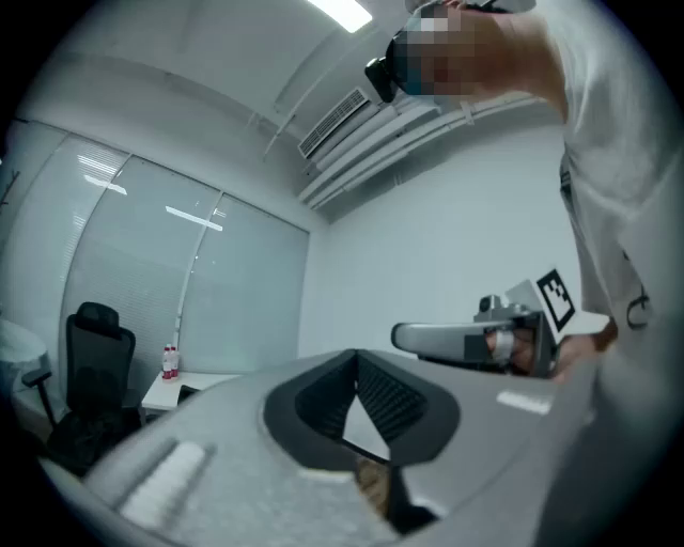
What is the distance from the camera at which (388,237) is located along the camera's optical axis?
1393 millimetres

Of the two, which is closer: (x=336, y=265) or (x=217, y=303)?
(x=217, y=303)

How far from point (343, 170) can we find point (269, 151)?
99.4 cm

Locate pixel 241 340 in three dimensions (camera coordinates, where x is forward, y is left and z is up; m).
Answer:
(1.171, 0.878, -0.574)

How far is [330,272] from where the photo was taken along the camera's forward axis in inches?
70.98

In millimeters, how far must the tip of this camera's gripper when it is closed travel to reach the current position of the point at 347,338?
1389

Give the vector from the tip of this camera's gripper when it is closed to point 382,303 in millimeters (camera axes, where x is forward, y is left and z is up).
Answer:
(1150, -291, -198)

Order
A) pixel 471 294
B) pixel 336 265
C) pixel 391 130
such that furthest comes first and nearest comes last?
1. pixel 336 265
2. pixel 391 130
3. pixel 471 294

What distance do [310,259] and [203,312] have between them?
3.914 feet

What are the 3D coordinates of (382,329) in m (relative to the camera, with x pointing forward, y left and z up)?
(1.194, -0.289, -0.442)

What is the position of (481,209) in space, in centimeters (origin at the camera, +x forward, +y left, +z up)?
(88.7, -95.6, 44.1)

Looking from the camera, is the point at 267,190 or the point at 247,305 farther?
the point at 267,190

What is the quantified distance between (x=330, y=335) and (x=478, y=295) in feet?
4.25

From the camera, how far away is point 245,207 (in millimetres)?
1373

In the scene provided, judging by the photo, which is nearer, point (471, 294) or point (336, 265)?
point (471, 294)

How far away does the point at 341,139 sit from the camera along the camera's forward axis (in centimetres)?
126.2

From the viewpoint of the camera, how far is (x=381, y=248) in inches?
55.93

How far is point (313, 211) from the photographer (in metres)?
1.99

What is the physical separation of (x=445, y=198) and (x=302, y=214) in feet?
4.98

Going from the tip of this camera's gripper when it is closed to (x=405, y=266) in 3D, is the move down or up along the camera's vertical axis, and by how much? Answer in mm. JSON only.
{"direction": "up", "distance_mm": 102}

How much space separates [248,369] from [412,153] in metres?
2.69

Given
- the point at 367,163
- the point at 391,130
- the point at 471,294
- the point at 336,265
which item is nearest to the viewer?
the point at 471,294

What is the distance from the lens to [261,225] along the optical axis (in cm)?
147.7

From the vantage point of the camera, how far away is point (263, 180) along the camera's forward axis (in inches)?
59.94

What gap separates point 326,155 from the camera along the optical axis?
140.5cm

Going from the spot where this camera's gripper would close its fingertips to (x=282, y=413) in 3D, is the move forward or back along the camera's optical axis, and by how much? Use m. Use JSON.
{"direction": "back", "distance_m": 0.063}

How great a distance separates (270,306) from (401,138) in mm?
1919
